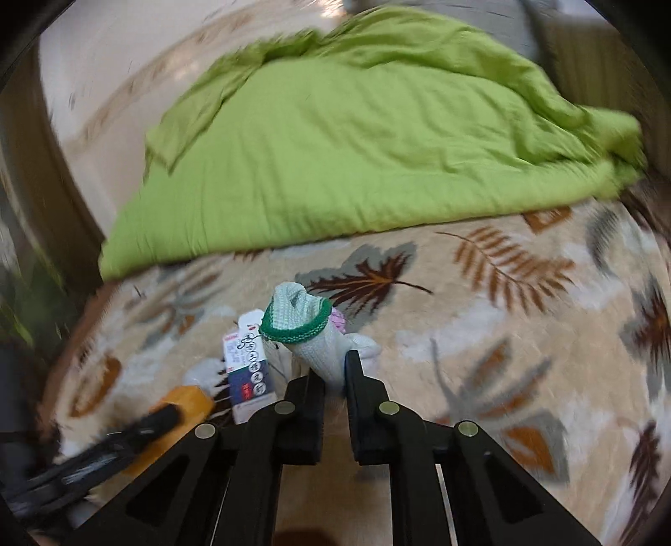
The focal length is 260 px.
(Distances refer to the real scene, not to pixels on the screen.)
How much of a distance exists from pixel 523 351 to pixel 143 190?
62.8 cm

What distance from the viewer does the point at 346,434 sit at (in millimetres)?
163

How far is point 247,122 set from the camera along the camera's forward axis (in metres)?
0.349

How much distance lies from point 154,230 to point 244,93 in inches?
11.93

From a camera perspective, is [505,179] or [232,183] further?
[232,183]

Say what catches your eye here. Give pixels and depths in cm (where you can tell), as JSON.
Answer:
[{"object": "white knit glove", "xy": [319, 336]}, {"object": "green quilt", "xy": [357, 139], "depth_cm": 34.5}]

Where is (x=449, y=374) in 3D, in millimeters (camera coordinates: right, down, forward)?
(90, 64, 174)

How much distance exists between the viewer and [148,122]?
0.545 metres

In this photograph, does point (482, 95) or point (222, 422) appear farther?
point (482, 95)

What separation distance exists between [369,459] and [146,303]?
0.431m

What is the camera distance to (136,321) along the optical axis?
322 millimetres

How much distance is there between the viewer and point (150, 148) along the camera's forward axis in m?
0.405

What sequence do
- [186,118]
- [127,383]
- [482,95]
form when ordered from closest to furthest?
[127,383]
[482,95]
[186,118]

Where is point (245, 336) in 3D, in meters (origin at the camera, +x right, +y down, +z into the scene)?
(-0.070, 0.038, 0.203)

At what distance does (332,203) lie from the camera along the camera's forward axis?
1.065ft

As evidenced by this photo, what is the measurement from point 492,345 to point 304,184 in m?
0.299

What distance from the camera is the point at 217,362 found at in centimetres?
22.8

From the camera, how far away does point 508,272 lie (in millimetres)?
225
